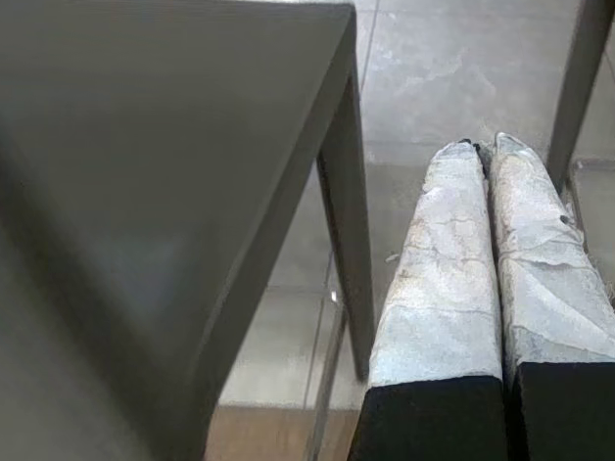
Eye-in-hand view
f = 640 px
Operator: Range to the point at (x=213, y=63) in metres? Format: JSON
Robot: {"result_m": 0.447}
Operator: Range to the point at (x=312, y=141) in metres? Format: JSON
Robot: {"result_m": 0.421}
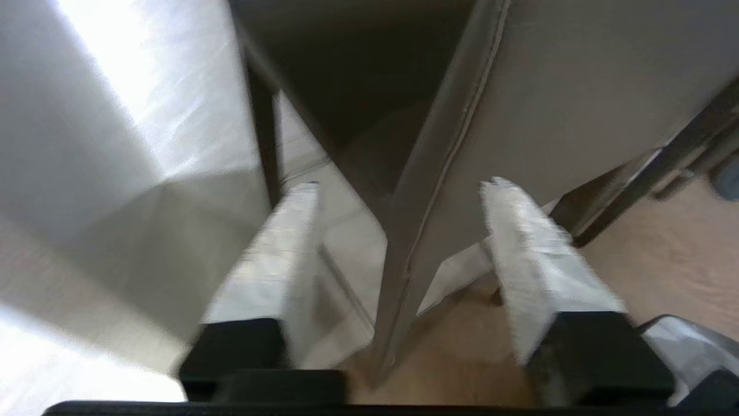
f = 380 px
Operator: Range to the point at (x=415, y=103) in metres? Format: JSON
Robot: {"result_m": 0.381}
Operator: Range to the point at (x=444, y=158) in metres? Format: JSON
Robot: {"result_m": 0.195}
